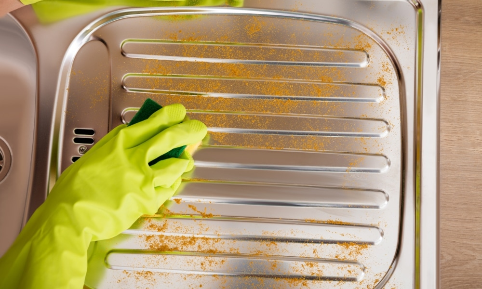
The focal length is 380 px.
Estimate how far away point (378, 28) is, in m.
0.516
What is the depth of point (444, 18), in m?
0.514
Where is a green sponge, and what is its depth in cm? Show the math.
Location: (145, 115)
Edges: (142, 104), (170, 157)
Apparent size = sqrt((170 - 142)^2 + (157 - 104)^2) = 60 px
Actual size: about 7.5 cm
Depth = focal length * actual size / apparent size = 380 * 7.5 / 60 = 47.5 cm
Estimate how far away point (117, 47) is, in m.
0.512
